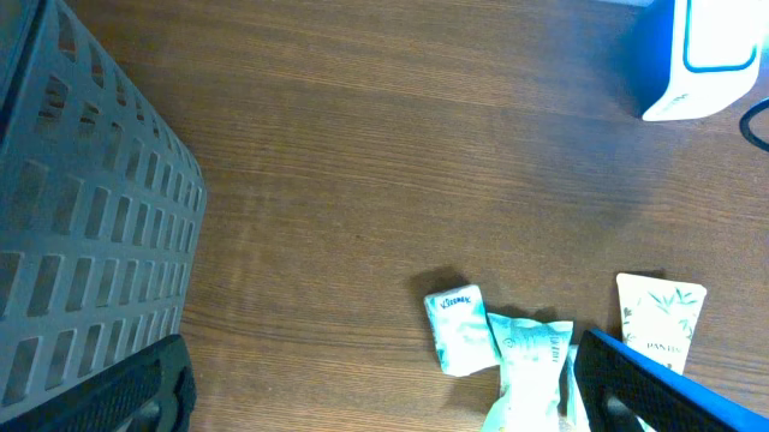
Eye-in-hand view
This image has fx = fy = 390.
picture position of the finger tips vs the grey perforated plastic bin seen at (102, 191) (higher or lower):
lower
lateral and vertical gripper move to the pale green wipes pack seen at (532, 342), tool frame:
right by 5.3 inches, down by 7.3 inches
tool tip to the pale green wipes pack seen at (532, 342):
11.9 inches
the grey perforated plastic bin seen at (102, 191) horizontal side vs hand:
left
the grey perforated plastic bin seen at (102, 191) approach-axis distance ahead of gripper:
4.8 inches
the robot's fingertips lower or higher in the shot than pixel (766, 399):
higher
